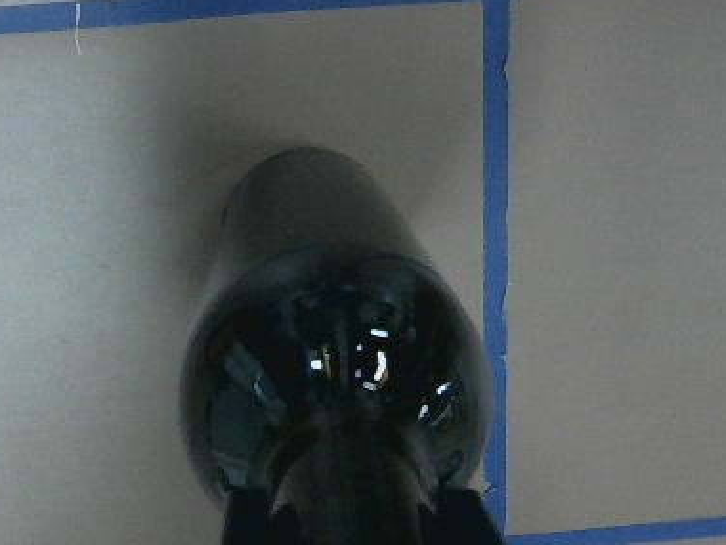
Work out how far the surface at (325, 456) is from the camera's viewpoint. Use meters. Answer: about 0.163 m
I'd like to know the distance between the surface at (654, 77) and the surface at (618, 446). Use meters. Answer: about 0.155 m
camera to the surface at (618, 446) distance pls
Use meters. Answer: about 0.390 m
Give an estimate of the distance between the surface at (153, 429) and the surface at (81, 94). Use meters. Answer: about 0.140 m
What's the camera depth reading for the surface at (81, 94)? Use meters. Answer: about 0.318 m
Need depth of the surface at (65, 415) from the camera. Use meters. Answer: about 0.357 m
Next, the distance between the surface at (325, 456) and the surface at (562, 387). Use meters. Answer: about 0.234 m
